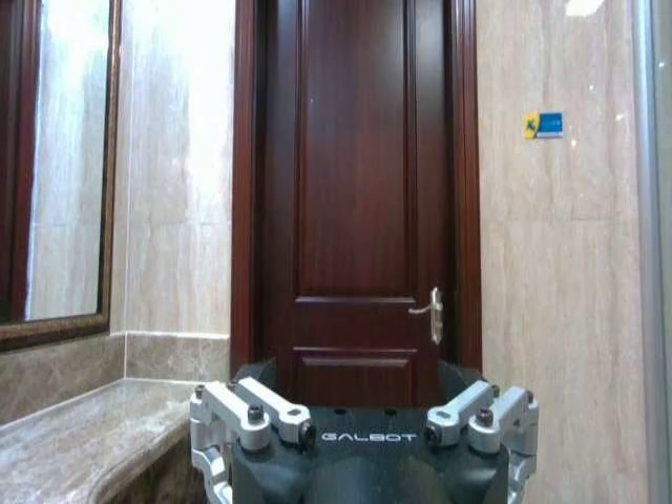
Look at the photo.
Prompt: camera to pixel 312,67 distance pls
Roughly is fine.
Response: 50 in

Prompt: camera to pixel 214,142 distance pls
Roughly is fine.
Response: 46 in

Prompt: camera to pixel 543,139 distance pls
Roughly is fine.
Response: 44 in

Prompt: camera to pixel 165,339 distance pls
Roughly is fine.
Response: 44 in

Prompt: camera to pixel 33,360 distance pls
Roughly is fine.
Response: 32 in

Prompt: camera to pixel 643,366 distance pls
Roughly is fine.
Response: 41 in

